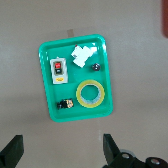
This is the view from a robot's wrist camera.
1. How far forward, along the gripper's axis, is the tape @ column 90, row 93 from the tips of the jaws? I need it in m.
0.415m from the fingertips.
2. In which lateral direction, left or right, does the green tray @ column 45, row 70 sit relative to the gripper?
Left.
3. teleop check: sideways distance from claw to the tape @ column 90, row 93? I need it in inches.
Just about 3.4in right.
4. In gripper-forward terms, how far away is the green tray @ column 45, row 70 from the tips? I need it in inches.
15.2in or so.
